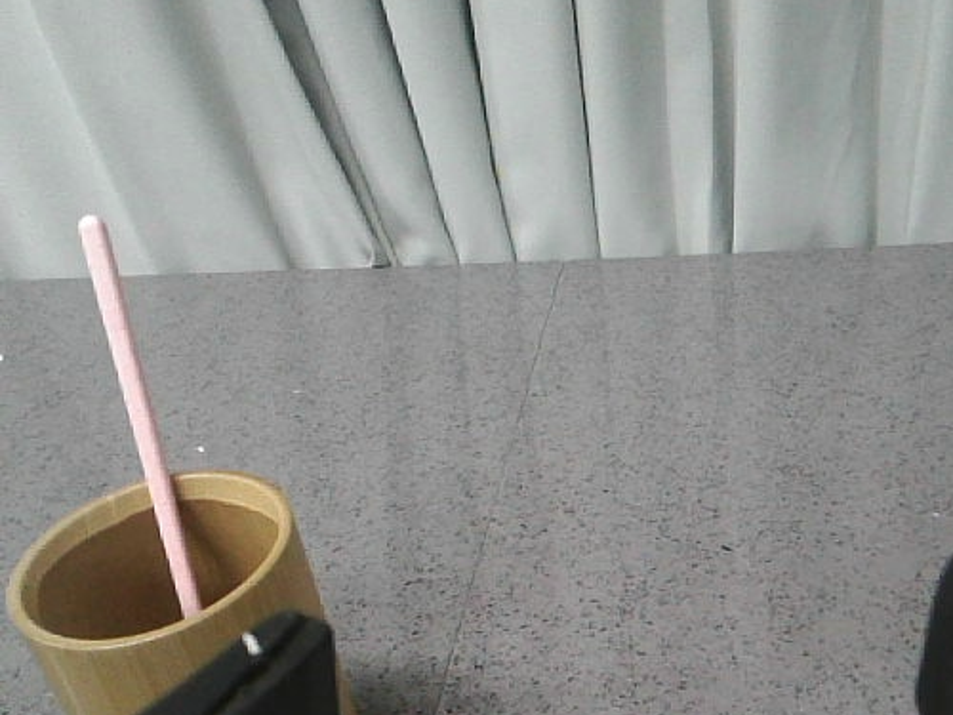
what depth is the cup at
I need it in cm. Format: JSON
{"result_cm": 30.9}
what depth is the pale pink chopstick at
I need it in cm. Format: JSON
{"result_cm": 30.4}
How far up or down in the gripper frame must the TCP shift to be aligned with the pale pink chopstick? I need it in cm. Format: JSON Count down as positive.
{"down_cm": -0.8}
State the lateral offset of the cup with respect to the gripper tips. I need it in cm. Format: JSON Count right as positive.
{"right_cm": -17.0}
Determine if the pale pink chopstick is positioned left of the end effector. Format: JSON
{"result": true}
